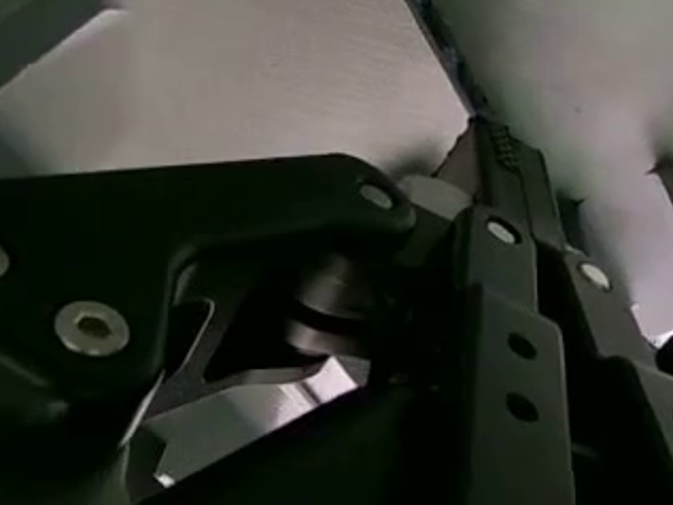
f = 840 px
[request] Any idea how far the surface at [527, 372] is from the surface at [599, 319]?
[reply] 30 mm
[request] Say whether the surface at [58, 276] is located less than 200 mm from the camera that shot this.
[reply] yep
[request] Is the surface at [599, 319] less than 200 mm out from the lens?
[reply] yep
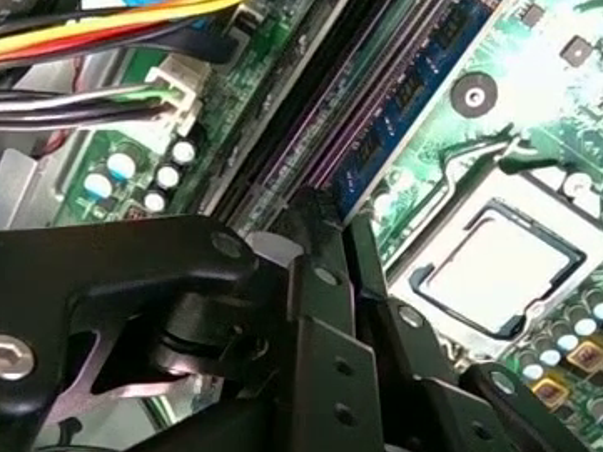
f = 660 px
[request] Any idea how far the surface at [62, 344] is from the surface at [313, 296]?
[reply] 55 mm
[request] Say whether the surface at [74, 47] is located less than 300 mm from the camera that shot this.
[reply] yep
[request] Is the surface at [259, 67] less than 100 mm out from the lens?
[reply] nope
